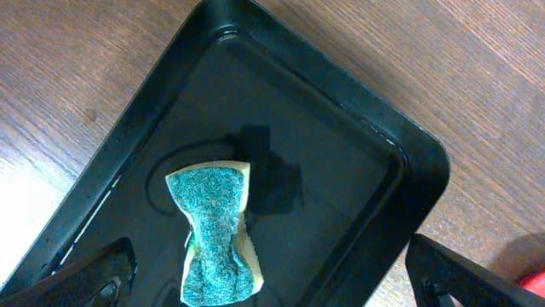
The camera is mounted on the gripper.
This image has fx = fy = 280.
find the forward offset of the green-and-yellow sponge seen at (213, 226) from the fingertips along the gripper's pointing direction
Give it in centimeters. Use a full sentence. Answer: In the gripper's forward direction, the gap from the tips to the green-and-yellow sponge seen at (213, 226) measures 6.5cm.
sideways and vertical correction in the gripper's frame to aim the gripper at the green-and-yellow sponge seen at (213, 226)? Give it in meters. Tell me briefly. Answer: You'd move 0.037m to the left and 0.045m down.
